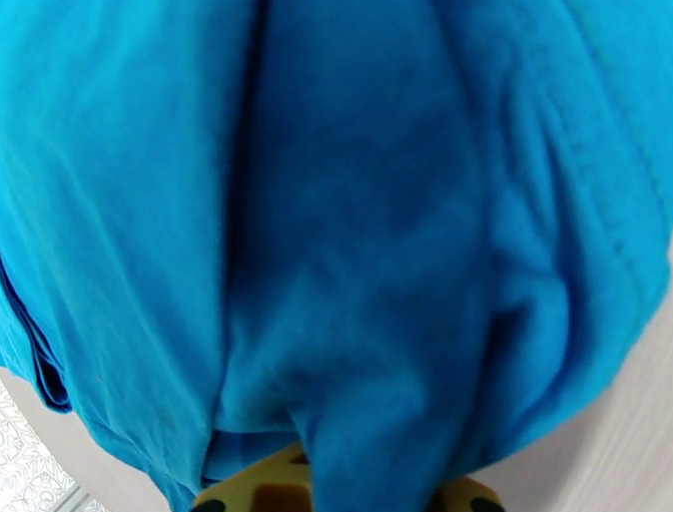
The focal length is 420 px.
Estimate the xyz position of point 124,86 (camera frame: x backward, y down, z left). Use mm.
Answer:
(-68, -32, 40)

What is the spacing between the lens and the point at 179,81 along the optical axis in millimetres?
61

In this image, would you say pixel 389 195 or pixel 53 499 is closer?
pixel 389 195

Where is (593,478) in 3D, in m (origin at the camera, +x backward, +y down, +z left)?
(-0.072, 0.052, -0.060)

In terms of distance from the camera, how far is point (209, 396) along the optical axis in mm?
87

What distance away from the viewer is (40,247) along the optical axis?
0.339ft

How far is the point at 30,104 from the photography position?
0.266 feet

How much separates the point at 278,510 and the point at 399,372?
0.034 metres

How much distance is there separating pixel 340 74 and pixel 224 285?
0.138 feet

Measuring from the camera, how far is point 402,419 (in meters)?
0.063

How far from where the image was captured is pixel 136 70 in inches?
2.56

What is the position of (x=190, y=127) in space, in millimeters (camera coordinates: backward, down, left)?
(-64, -21, 24)

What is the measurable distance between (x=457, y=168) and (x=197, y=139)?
0.134ft

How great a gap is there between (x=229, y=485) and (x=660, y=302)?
8.0cm

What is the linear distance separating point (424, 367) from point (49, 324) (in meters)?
0.136

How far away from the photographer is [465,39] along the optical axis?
5.0 cm

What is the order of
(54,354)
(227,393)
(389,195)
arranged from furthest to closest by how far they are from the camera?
(54,354) → (227,393) → (389,195)

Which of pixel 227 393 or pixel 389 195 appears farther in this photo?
pixel 227 393

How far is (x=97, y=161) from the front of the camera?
77 millimetres

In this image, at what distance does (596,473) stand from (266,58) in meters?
0.106

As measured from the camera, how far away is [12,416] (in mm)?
444

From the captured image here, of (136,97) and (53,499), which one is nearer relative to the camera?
(136,97)

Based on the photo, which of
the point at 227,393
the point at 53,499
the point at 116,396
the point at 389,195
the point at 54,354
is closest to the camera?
the point at 389,195
